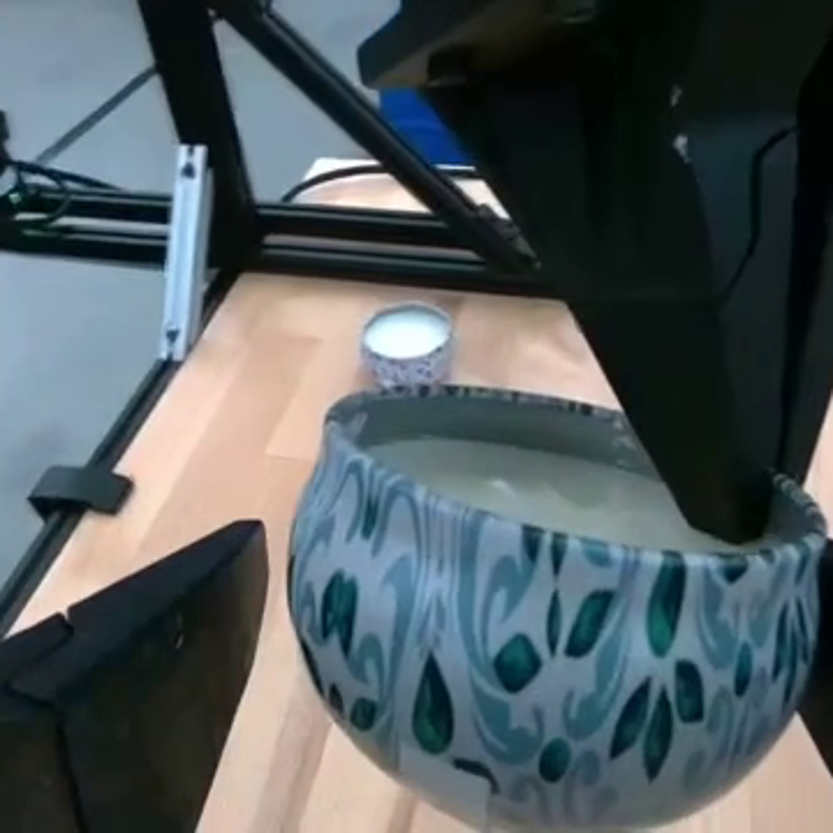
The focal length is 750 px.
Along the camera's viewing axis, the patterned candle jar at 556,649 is 63 millimetres out.
